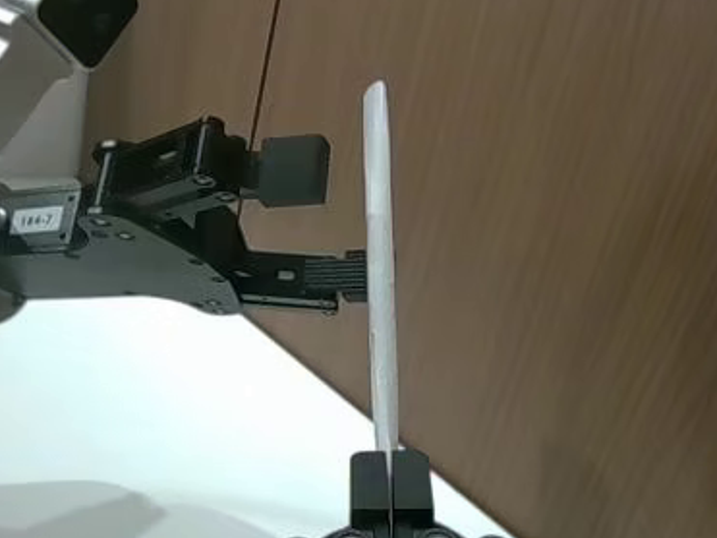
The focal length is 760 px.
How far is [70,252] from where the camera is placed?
0.25 m

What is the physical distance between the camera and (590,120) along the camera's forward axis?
0.45 m

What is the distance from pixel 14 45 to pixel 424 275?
329 millimetres

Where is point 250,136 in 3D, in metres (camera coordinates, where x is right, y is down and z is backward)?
(-0.099, -0.121, -0.698)

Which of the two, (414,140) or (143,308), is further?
(143,308)

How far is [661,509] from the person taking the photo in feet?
1.44

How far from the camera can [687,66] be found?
1.343 ft

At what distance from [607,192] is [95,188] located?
0.32 meters

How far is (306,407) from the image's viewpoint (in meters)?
0.59

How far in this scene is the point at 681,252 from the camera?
1.376 feet

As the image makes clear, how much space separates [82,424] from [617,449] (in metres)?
0.35

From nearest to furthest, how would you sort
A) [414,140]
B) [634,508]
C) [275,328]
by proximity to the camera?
1. [634,508]
2. [414,140]
3. [275,328]

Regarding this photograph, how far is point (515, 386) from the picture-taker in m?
0.51

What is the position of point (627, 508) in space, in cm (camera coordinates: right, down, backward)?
(16.2, 14.4, -45.5)

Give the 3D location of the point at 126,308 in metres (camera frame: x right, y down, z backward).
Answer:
(-0.207, 0.036, -0.671)

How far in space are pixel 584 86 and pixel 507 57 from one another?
0.06 metres

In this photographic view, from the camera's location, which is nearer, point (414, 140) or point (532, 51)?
point (532, 51)

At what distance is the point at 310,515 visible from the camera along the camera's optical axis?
0.48m

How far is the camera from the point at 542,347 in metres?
0.49

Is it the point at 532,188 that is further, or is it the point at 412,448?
the point at 412,448

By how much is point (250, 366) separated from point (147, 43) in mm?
399

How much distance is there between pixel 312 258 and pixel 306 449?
296 millimetres

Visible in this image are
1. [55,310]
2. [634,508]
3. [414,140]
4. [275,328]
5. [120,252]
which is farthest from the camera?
[275,328]
